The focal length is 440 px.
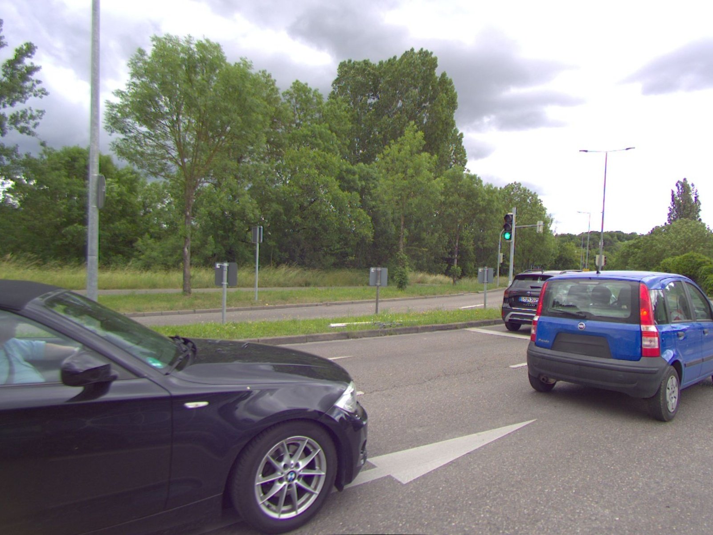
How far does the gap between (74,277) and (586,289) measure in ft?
72.7

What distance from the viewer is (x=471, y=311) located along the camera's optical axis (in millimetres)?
12634

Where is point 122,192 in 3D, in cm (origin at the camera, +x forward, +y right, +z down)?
(3821, -1963, -607)

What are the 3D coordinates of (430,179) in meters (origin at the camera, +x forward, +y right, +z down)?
(24.13, 4.12, -4.65)

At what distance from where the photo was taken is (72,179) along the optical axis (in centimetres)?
3480

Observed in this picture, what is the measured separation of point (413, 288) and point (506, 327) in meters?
13.8

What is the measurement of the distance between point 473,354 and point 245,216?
23.4 metres

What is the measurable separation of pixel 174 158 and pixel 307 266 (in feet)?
53.9

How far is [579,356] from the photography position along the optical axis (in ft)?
14.9

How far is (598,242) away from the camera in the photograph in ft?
117

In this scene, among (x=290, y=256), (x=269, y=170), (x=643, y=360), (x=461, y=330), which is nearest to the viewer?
(x=643, y=360)

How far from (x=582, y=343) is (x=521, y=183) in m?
48.4

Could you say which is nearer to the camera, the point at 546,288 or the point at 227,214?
the point at 546,288

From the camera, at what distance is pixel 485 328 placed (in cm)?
1096

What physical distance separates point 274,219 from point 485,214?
16.2 m

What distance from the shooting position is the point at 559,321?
15.8 ft

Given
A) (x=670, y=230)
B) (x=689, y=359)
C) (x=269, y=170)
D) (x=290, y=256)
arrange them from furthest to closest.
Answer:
1. (x=670, y=230)
2. (x=290, y=256)
3. (x=269, y=170)
4. (x=689, y=359)

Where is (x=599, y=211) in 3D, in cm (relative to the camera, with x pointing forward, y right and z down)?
(3570, 2038, -454)

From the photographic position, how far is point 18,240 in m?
35.7

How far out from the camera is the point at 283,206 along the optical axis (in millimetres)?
30759

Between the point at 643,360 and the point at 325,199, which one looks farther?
the point at 325,199

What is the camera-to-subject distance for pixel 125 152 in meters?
15.5

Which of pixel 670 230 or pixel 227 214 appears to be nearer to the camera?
pixel 227 214
